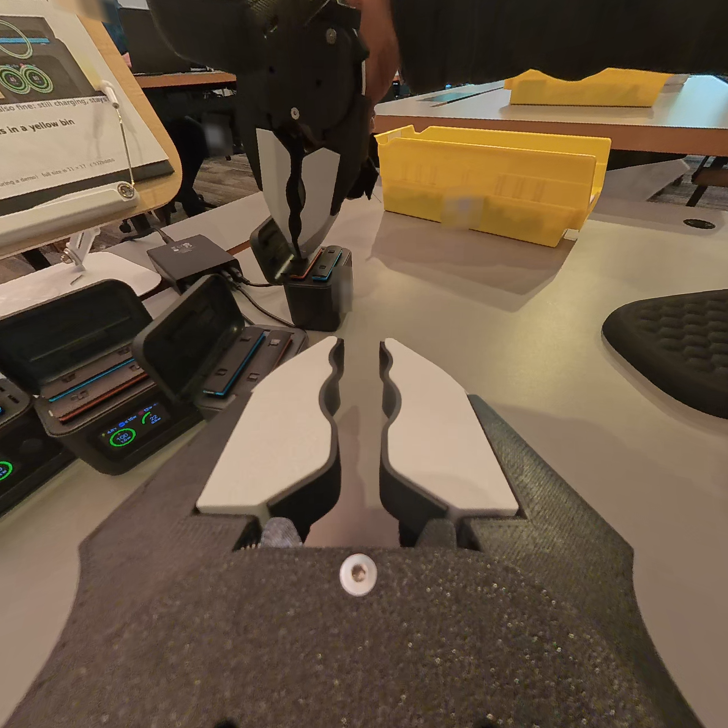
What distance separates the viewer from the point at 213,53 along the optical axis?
0.385 ft

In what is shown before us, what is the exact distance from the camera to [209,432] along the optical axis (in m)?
0.079

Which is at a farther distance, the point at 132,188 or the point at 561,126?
the point at 561,126

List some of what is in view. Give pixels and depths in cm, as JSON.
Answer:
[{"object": "pale bench", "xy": [492, 315], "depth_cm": 30.1}]

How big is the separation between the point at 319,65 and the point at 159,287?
0.295 meters

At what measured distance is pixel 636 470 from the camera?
18.7cm

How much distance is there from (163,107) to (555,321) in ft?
6.184

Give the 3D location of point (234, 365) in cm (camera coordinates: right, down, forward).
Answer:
(-7.7, 0.1, 18.1)

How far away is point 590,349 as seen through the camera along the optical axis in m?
0.263

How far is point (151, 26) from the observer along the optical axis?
1.383 meters

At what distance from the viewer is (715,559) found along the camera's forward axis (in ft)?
0.504

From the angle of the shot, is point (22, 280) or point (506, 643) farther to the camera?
point (22, 280)

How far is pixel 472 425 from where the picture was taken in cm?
8.3

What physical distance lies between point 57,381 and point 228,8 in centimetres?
19.8

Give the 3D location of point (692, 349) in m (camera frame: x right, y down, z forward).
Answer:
(0.250, -0.012, 0.233)

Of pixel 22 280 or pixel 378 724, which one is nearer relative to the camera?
pixel 378 724

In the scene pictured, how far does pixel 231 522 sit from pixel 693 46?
12.46 inches

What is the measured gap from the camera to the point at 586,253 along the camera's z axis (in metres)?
0.384
